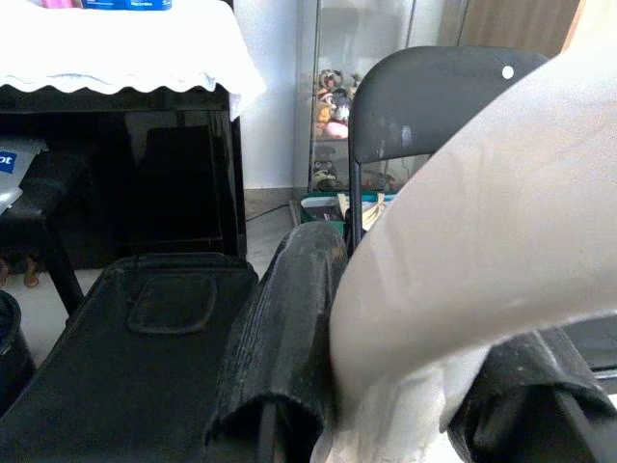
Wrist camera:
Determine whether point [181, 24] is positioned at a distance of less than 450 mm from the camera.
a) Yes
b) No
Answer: b) No
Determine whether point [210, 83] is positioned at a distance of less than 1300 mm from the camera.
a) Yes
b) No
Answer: a) Yes
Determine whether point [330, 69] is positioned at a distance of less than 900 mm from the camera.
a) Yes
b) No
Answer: b) No
